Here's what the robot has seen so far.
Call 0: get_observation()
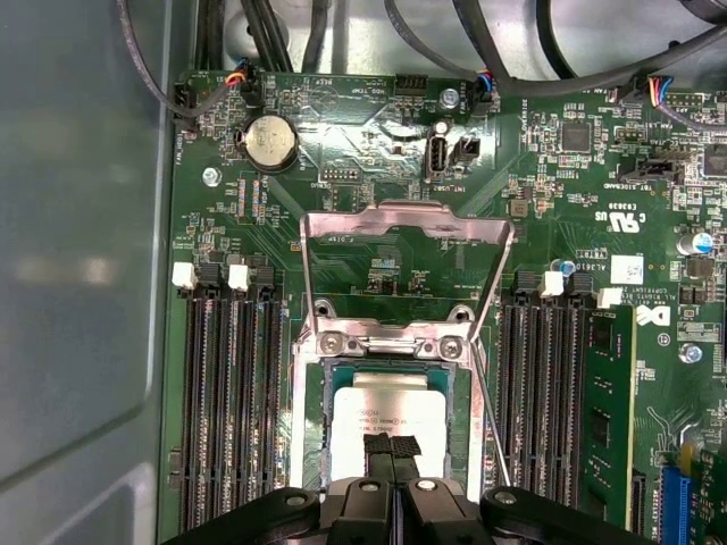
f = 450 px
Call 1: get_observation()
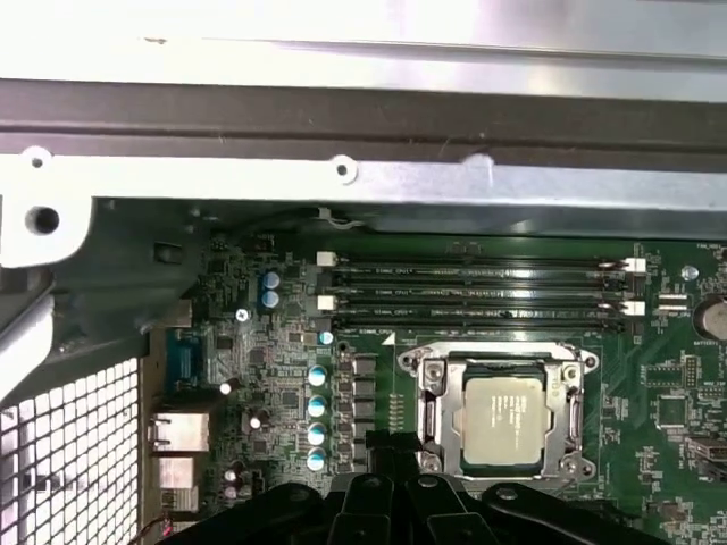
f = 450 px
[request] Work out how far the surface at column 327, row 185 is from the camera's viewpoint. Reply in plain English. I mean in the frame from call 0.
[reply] The camera is 18.1 centimetres from the surface at column 327, row 185.
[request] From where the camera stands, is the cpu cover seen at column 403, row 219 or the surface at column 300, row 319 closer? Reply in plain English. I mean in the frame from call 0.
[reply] The cpu cover seen at column 403, row 219 is in front.
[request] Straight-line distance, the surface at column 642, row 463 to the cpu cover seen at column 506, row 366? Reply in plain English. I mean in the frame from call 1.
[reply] I'd say 9.1 centimetres.
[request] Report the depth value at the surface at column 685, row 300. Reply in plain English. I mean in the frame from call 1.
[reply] 23.1 centimetres or so.
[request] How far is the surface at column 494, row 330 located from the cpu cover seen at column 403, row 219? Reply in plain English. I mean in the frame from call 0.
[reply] It's about 7.7 centimetres.
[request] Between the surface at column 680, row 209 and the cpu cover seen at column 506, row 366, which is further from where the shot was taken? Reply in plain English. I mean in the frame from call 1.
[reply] The cpu cover seen at column 506, row 366 sits farther back.
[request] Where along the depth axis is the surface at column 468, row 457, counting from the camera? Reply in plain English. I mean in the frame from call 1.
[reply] I'd estimate 21.9 centimetres.
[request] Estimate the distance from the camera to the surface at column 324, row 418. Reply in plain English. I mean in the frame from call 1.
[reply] It's 22.3 centimetres away.
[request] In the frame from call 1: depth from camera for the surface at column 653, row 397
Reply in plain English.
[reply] 23.1 centimetres, roughly.
